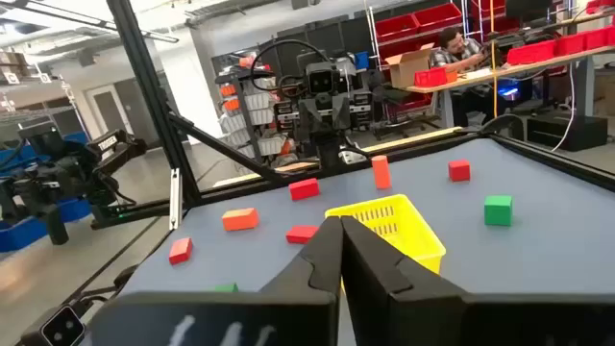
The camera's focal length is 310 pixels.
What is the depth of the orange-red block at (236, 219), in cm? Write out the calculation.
Physical size ≈ 6.7 cm
Opposite edges: (223, 221), (257, 217)
Apparent size = √((257 - 223)² + (221 - 217)²) = 34 px
Depth = focal length × physical size / apparent size = 310 × 6.7 / 34 = 61.1 cm
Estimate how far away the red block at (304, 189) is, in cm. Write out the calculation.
Physical size ≈ 6.0 cm
Opposite edges: (290, 193), (318, 186)
Apparent size = √((318 - 290)² + (193 - 186)²) = 29 px
Depth = focal length × physical size / apparent size = 310 × 6.0 / 29 = 64.1 cm
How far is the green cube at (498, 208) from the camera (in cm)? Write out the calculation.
Physical size ≈ 3.7 cm
Opposite edges: (498, 196), (498, 224)
Apparent size = 224 - 196 = 28 px
Depth = focal length × physical size / apparent size = 310 × 3.7 / 28 = 41.0 cm
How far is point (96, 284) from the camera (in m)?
2.297
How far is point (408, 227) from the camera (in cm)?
39.6
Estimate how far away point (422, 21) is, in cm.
409.0
